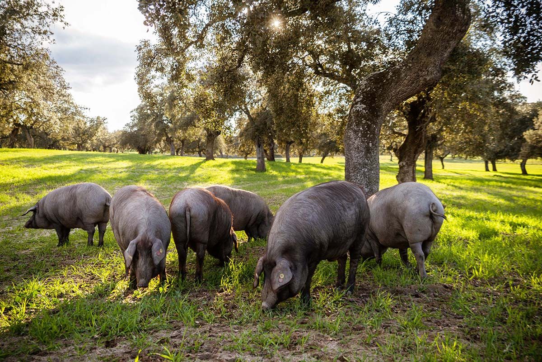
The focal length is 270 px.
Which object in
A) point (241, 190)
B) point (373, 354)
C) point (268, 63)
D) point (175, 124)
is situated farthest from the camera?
point (175, 124)

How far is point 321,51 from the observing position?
10109 millimetres

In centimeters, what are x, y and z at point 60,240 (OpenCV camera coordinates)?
(-568, 159, 719)

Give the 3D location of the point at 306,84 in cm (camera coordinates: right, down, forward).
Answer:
(153, -408, 1131)

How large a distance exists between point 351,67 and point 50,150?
34.1 meters

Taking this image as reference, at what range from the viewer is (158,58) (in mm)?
9688

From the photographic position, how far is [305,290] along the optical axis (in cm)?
395

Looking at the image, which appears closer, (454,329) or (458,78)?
(454,329)

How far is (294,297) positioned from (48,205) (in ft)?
23.3

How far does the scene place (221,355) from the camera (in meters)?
2.87

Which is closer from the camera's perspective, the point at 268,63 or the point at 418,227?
the point at 418,227

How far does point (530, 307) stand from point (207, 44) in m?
10.6

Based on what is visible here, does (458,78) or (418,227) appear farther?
(458,78)

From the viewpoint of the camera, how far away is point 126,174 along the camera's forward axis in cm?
1903

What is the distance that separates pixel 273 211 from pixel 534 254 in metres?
7.56

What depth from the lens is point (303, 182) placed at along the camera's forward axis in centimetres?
2077

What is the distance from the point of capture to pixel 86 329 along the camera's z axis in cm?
336

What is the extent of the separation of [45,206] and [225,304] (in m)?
6.36

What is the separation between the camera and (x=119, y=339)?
3205mm

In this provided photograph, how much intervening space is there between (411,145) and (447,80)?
4304 mm

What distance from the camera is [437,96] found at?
11328 millimetres

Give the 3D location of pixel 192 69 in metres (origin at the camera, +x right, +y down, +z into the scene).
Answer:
(-3.03, -4.29, 10.30)

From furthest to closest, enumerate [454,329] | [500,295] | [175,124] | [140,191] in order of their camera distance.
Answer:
1. [175,124]
2. [140,191]
3. [500,295]
4. [454,329]
